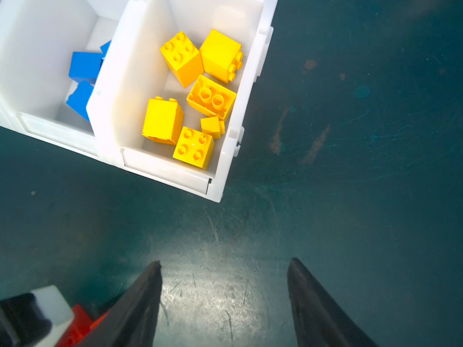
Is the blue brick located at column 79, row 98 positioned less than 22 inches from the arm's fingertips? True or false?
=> True.
